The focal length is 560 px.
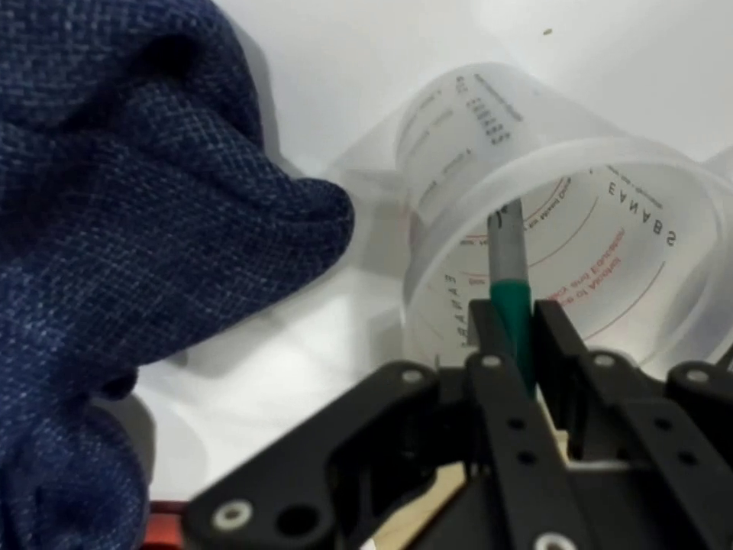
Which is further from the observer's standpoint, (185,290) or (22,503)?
(22,503)

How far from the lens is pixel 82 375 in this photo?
19.8 centimetres

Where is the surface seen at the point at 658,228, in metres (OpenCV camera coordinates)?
(0.085, -0.013, 0.157)

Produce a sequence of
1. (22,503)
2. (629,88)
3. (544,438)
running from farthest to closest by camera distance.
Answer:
1. (22,503)
2. (629,88)
3. (544,438)

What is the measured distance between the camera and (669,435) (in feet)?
0.297

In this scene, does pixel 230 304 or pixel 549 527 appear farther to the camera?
pixel 230 304

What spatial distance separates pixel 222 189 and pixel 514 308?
97 mm

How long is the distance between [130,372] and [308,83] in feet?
0.399

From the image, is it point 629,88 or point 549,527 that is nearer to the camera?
point 549,527

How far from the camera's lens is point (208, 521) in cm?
8.3

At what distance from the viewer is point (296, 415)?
309 mm

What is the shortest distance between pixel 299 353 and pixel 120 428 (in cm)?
8.4

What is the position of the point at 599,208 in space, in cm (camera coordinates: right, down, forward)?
(7.5, -2.1, 17.6)

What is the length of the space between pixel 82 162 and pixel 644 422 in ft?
0.538

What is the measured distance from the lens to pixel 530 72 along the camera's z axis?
20.7 centimetres

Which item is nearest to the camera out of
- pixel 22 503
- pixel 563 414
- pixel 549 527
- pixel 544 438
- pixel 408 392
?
pixel 549 527

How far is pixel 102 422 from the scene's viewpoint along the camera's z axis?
24.3cm

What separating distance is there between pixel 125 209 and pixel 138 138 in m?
0.024

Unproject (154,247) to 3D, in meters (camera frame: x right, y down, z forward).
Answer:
(-0.069, -0.009, 0.190)

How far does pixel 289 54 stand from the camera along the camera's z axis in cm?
19.9

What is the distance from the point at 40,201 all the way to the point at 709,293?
19.5cm

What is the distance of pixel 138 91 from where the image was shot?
16.6cm

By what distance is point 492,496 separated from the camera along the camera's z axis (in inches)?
3.32
